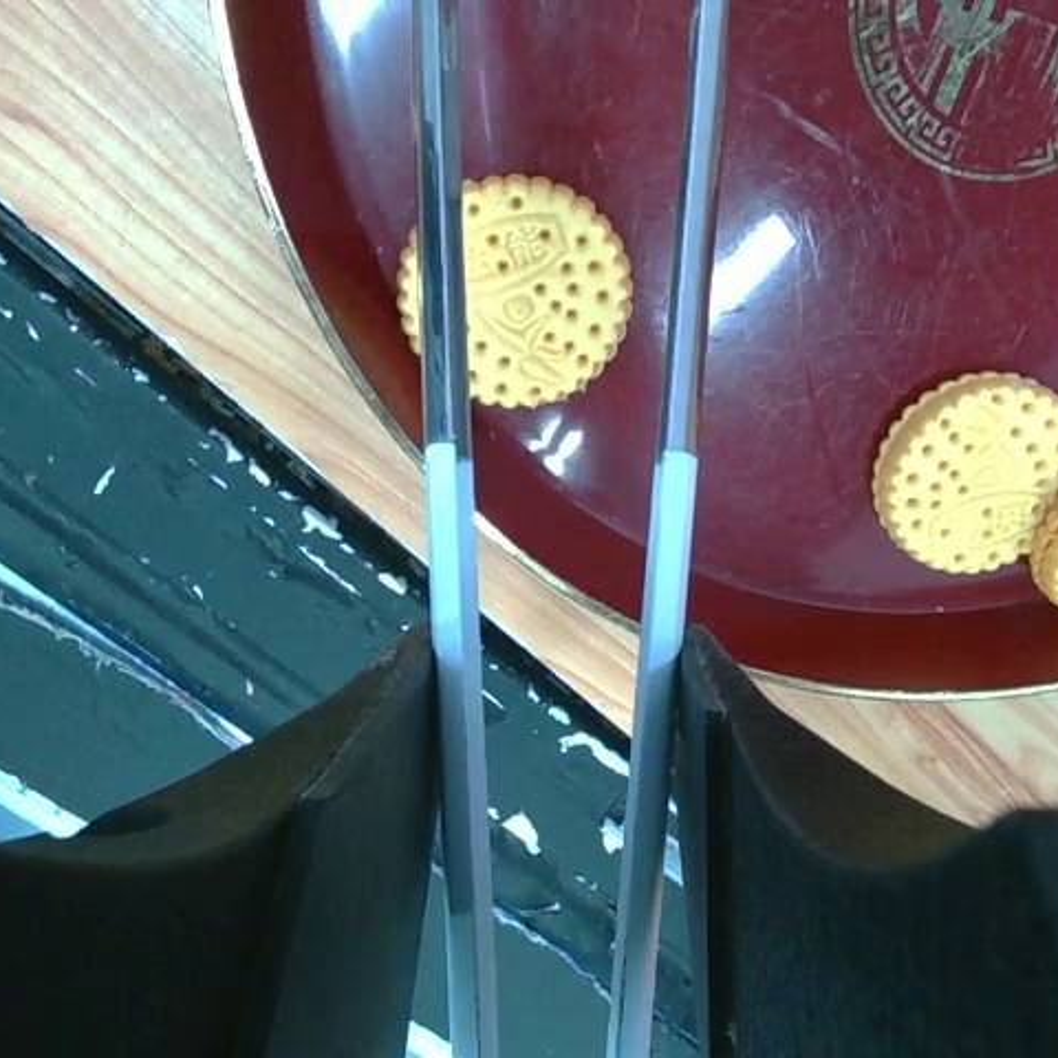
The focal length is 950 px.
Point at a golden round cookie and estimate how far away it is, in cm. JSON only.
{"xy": [547, 258], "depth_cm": 19.2}
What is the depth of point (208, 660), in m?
0.244
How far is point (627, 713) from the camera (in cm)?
25.7
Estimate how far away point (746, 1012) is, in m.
0.070
